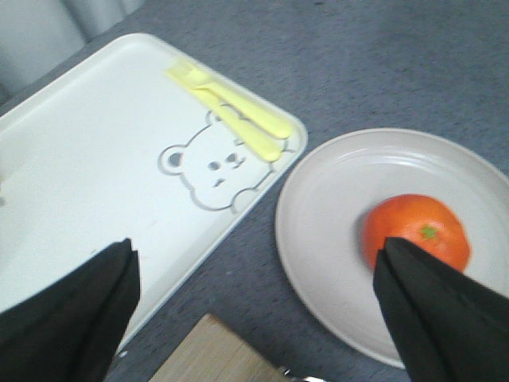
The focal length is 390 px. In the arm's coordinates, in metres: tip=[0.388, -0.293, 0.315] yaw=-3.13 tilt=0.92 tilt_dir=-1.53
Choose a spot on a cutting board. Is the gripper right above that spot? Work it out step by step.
Cutting board: pixel (212, 354)
Where the gripper would land: (254, 364)
Error right in the picture ≈ -0.028 m
Error up in the picture ≈ 0.005 m
Picture right, in the arm's axes = (cos(yaw), sin(yaw)) = (cos(-3.13), sin(-3.13)) = (-1.000, -0.012)
Picture up, in the arm's axes = (-sin(yaw), cos(yaw)) = (0.012, -1.000)
Move = error right × picture right + error up × picture up = -0.028 × (-1.000, -0.012) + 0.005 × (0.012, -1.000) = (0.028, -0.005) m
New position = tip + move = (0.388, -0.293) + (0.028, -0.005) = (0.416, -0.298) m
Distance to move = √(0.028² + (-0.005)²) = 0.028 m
Lined up (within 0.02 m)? 0.028 ≥ 0.02, so no
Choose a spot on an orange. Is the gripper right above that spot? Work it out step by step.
Orange: pixel (419, 219)
Where the gripper would land: (254, 364)
Error right in the picture ≈ 0.114 m
Error up in the picture ≈ 0.089 m
Picture right, in the arm's axes = (cos(yaw), sin(yaw)) = (cos(-3.13), sin(-3.13)) = (-1.000, -0.012)
Picture up, in the arm's axes = (-sin(yaw), cos(yaw)) = (0.012, -1.000)
Move = error right × picture right + error up × picture up = 0.114 × (-1.000, -0.012) + 0.089 × (0.012, -1.000) = (-0.113, -0.090) m
New position = tip + move = (0.388, -0.293) + (-0.113, -0.090) = (0.275, -0.383) m
Distance to move = √((-0.113)² + (-0.090)²) = 0.144 m
Lined up (within 0.02 m)? 0.144 ≥ 0.02, so no
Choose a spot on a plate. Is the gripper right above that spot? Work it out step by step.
Plate: pixel (363, 167)
Where the gripper would land: (254, 364)
Error right in the picture ≈ 0.094 m
Error up in the picture ≈ 0.158 m
Picture right, in the arm's axes = (cos(yaw), sin(yaw)) = (cos(-3.13), sin(-3.13)) = (-1.000, -0.012)
Picture up, in the arm's axes = (-sin(yaw), cos(yaw)) = (0.012, -1.000)
Move = error right × picture right + error up × picture up = 0.094 × (-1.000, -0.012) + 0.158 × (0.012, -1.000) = (-0.092, -0.159) m
New position = tip + move = (0.388, -0.293) + (-0.092, -0.159) = (0.296, -0.452) m
Distance to move = √((-0.092)² + (-0.159)²) = 0.184 m
Lined up (within 0.02 m)? 0.184 ≥ 0.02, so no
